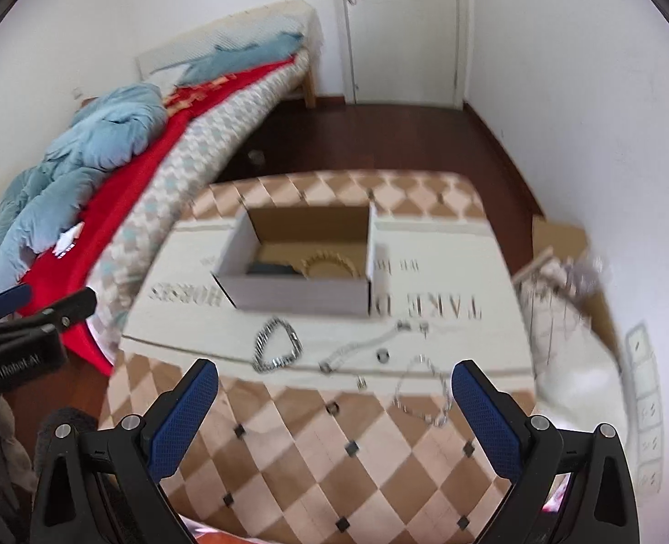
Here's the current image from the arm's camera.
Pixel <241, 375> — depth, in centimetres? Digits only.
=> 29.7
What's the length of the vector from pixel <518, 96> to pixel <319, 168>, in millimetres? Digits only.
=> 1108
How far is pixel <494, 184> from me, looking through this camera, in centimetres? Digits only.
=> 118.9
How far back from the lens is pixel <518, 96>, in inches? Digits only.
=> 38.0
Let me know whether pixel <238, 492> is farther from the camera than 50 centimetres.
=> no
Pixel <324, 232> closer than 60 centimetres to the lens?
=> yes
